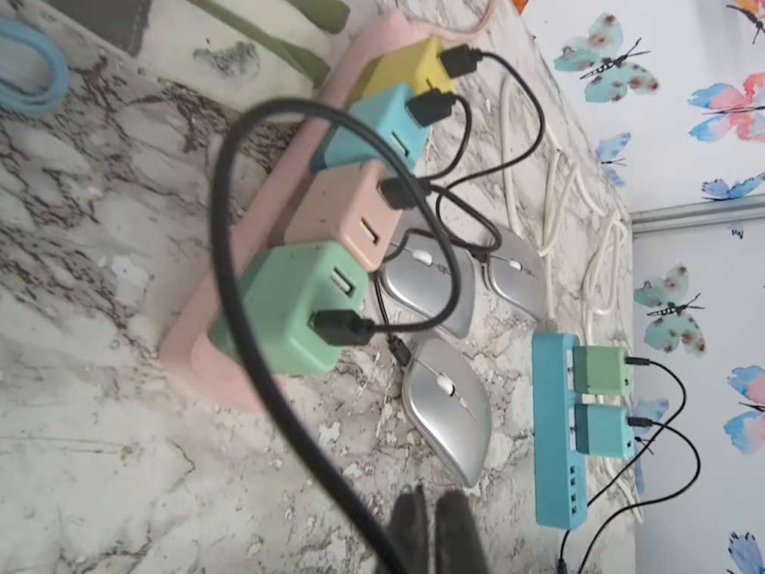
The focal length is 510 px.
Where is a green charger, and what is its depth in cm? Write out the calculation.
Location: (298, 280)
Endpoints: (299, 243), (314, 373)
Span in the image = sqrt((314 - 299)^2 + (373 - 243)^2) = 131 px
Real span: about 4.4 cm
Distance from the camera = focal length * real span / span in the image = 510 * 4.4 / 131 = 17.1 cm
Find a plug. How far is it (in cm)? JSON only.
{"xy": [343, 327], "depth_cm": 16.3}
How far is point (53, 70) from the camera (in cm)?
17.2
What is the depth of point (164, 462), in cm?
19.5
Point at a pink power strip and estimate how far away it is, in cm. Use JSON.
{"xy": [193, 358], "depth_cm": 18.1}
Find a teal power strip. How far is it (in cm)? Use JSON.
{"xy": [559, 462], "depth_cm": 45.4}
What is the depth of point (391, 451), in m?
0.30
